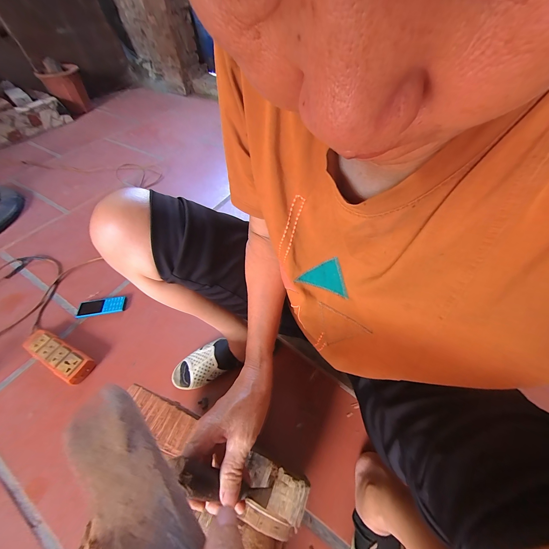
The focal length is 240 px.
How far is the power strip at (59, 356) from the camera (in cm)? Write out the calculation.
Edges: (29, 336), (87, 376)
Real span parallel to the image plane: about 17.7 cm
Apparent span = sqrt((87 - 29)^2 + (376 - 336)^2) = 70 px
Distance = focal length * real span / apparent span = 240 * 17.7 / 70 = 60.7 cm
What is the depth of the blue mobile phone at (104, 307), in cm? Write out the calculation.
Edges: (77, 311), (126, 302)
Real span parallel to the image plane: about 14.6 cm
Apparent span = sqrt((126 - 77)^2 + (311 - 302)^2) = 50 px
Distance = focal length * real span / apparent span = 240 * 14.6 / 50 = 70.1 cm
